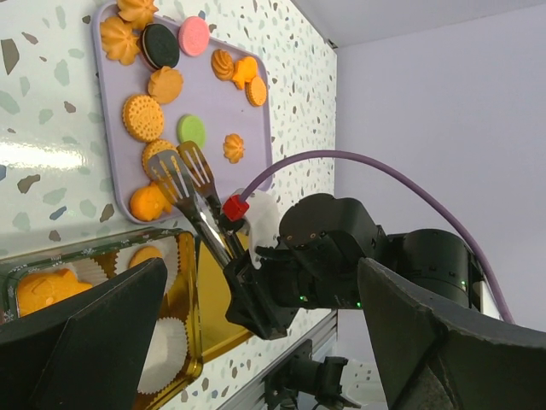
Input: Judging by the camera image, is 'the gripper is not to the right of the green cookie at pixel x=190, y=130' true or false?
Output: false
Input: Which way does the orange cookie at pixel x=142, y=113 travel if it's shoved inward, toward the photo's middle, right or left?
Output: right
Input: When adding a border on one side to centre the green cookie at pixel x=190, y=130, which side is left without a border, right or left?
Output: right
